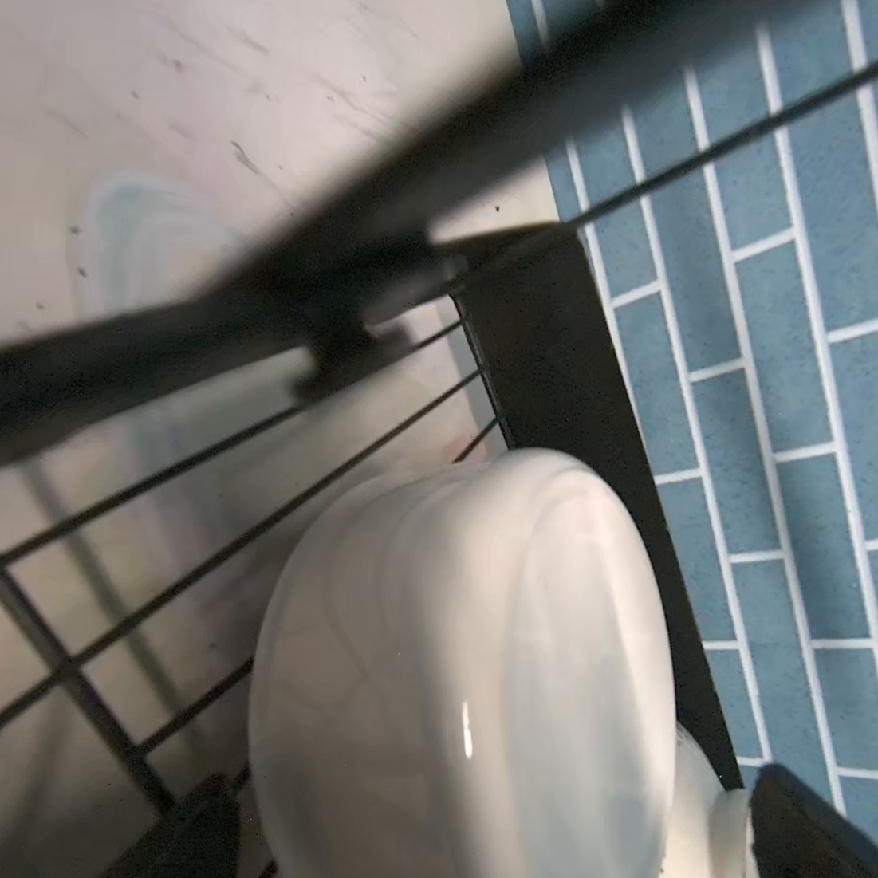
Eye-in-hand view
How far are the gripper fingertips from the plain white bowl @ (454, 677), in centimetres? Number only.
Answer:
2.4
